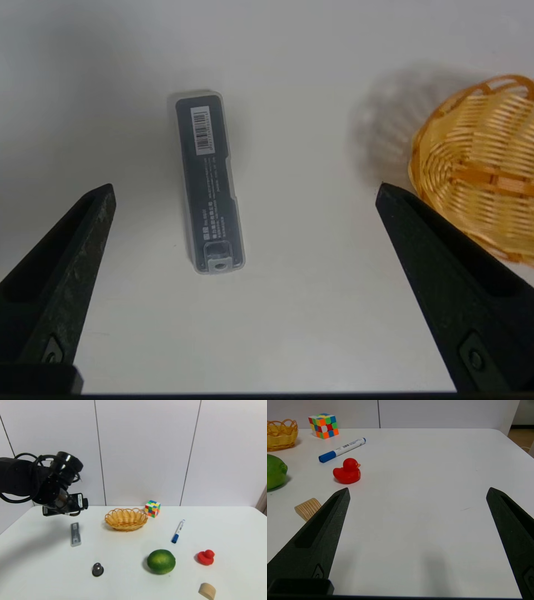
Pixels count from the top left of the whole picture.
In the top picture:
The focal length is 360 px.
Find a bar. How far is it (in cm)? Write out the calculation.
Location: (211, 184)
Edges: (183, 185), (232, 178)
Size in the image = √((232 − 183)² + (185 − 178)²) = 49 px
Real size ≈ 3.4 cm
Depth = focal length × real size / size in the image = 360 × 3.4 / 49 = 25.0 cm
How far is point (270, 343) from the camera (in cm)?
26.1
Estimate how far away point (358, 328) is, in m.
0.263
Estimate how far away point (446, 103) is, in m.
0.230
